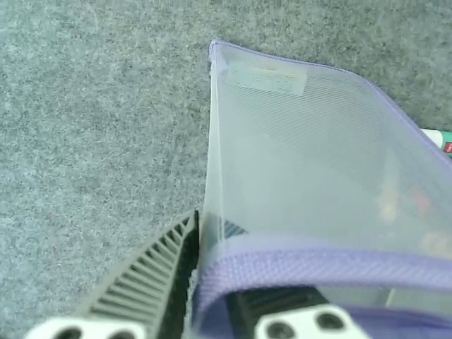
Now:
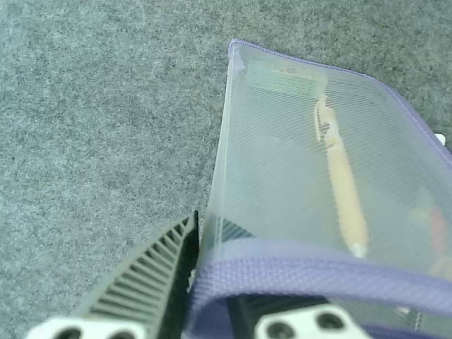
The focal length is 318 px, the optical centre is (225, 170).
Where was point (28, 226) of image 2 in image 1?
[5, 238]
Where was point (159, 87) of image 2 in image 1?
[119, 90]
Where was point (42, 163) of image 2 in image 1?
[12, 175]
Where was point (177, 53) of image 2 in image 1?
[133, 54]
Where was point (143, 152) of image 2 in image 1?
[110, 154]
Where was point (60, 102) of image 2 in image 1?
[23, 114]
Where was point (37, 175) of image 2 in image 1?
[8, 188]
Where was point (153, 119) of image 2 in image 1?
[116, 121]
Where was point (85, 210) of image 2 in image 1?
[59, 217]
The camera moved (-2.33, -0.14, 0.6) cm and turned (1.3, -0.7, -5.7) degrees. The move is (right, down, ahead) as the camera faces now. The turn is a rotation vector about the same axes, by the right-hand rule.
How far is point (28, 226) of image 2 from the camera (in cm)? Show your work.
In image 1: (5, 238)
Lens distortion: small
Without the rotation = (5, 238) rotated by (-1.3, 0.7, 5.7) degrees = (4, 223)
Parallax in x = 4 - 28 = -24 px
Pixels from centre = 4 - 225 = -221 px
Depth = (focal length * move right - pixels from centre * move ahead) / parallax = (318 * (-2.33) - (-221) * 0.6) / (-24) = (-740.94 - (-132.6)) / (-24) = -608.34 / (-24) = 25.3 cm
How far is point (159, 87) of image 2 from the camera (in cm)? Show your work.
In image 1: (119, 90)
Lens distortion: small
Without the rotation = (119, 90) rotated by (-1.3, 0.7, 5.7) degrees = (132, 88)
Parallax in x = 132 - 159 = -27 px
Pixels from centre = 132 - 225 = -93 px
Depth = (focal length * move right - pixels from centre * move ahead) / parallax = (318 * (-2.33) - (-93) * 0.6) / (-27) = (-740.94 - (-55.8)) / (-27) = -685.14 / (-27) = 25.4 cm
